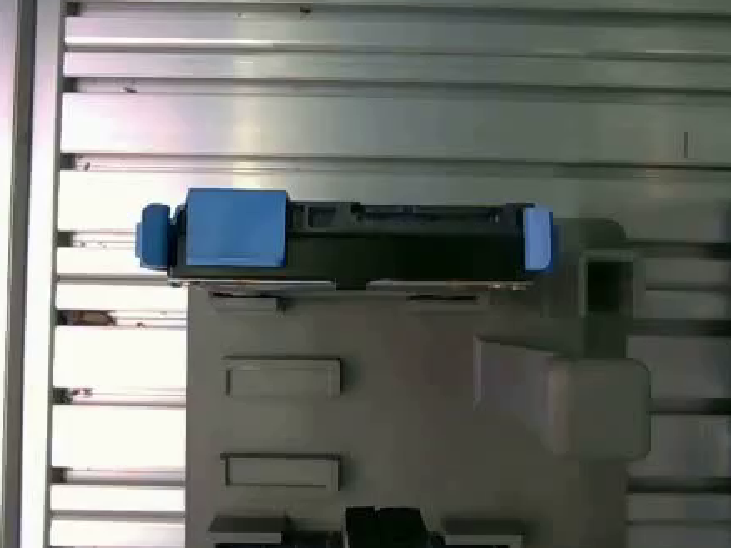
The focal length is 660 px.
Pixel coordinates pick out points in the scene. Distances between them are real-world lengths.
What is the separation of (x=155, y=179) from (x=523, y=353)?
20.4 centimetres

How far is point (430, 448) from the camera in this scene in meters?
0.324

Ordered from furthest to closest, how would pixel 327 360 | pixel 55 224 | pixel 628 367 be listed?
pixel 55 224
pixel 327 360
pixel 628 367

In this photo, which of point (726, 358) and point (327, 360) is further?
point (726, 358)

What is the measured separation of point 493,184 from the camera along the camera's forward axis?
1.120 ft

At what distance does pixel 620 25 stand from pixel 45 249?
317 millimetres

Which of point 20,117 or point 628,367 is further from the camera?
point 20,117

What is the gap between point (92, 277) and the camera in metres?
0.330

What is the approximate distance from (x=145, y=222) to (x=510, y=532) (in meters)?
0.231

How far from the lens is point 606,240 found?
1.105 feet

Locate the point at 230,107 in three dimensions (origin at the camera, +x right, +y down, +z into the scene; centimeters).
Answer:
(-6.9, -8.5, 33.8)

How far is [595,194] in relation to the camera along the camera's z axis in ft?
1.124

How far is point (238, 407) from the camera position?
32.0 cm

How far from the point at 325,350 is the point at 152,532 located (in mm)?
127

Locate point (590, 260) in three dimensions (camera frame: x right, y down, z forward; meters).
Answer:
(0.100, -0.006, 0.299)

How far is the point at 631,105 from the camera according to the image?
34.6 centimetres

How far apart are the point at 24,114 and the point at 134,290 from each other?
4.28 inches

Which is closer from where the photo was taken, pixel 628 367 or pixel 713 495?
pixel 628 367

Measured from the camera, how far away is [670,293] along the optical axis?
342mm

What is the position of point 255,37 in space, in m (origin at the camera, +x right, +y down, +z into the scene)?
(-0.057, -0.122, 0.340)

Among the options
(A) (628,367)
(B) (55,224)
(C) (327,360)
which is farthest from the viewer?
(B) (55,224)

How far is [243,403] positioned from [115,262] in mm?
98

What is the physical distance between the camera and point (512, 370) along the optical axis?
0.864ft
